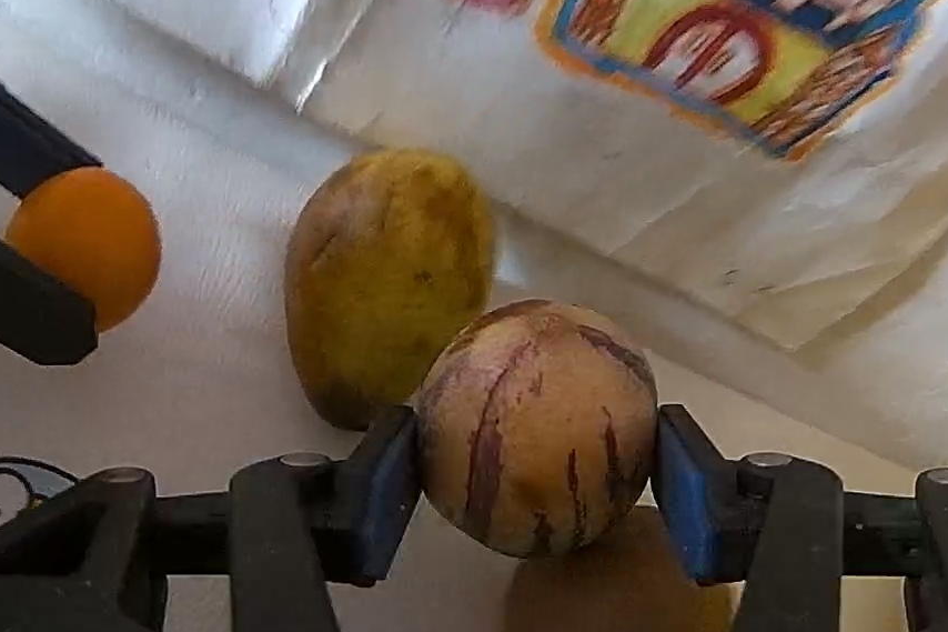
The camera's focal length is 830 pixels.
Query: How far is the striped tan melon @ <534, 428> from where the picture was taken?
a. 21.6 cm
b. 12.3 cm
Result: b
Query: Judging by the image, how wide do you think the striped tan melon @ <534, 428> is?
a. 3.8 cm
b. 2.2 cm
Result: a
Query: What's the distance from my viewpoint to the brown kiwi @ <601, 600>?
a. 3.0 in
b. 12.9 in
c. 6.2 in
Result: c
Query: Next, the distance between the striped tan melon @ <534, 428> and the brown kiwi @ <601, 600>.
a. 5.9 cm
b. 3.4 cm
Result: a
